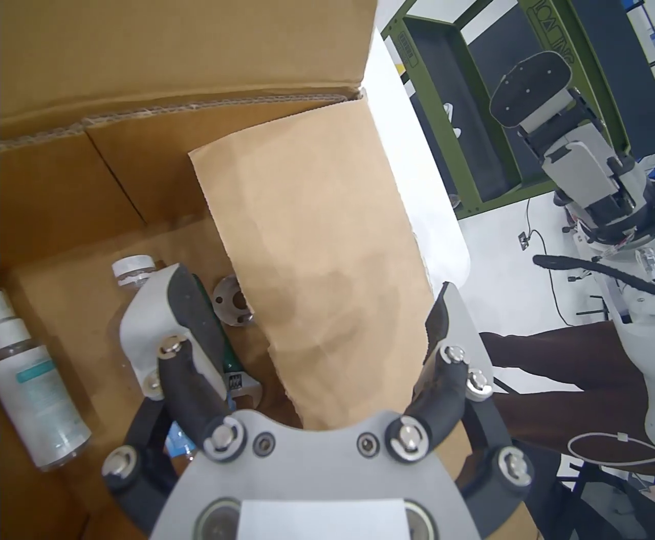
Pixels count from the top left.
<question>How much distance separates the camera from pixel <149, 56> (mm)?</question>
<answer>Around 95 mm</answer>
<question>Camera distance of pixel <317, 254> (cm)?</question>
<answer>Around 15.7 cm</answer>
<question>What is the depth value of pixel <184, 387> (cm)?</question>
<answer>Around 6.6 cm</answer>
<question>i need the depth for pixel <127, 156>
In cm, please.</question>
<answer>Around 13.0 cm</answer>
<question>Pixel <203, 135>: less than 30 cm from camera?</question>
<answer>Yes</answer>
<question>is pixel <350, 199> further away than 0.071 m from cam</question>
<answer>Yes</answer>
